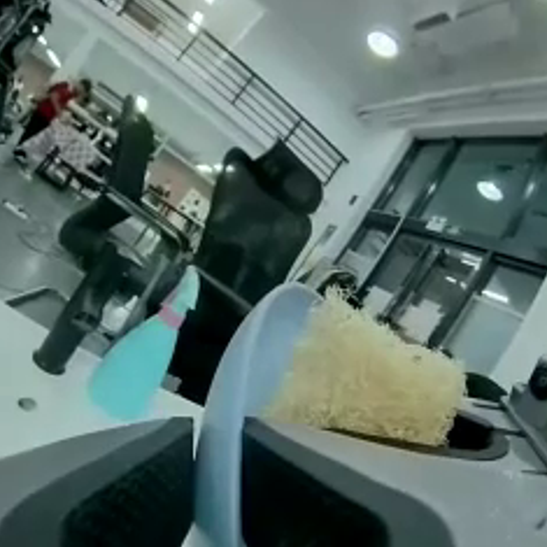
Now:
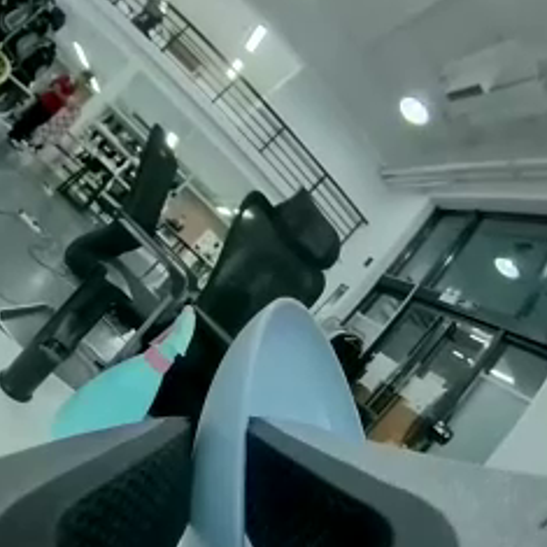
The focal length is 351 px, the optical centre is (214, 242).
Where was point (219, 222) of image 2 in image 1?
[202, 180]
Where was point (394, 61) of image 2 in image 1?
out of view
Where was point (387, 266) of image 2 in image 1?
[372, 202]
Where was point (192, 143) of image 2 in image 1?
[162, 103]
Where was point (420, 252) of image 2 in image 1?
[403, 184]
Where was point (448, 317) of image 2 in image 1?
[436, 245]
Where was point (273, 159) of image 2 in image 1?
[246, 109]
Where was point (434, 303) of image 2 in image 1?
[421, 233]
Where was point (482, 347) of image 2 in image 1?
[473, 270]
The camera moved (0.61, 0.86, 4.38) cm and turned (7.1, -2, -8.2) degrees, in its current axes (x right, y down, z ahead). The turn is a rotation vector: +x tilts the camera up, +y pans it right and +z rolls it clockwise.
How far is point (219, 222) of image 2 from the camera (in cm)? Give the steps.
Same point in image 1: (202, 180)
Lens distortion: small
Corrected for the turn = (202, 180) rotated by (-7.1, 2, 8.2) degrees = (220, 224)
Shift in y = 224 - 222 = 2 px, too small to triangulate
Depth: about 577.6 cm
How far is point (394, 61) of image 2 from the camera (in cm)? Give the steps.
Same point in image 1: out of view, so can't triangulate
Depth: about 508.6 cm
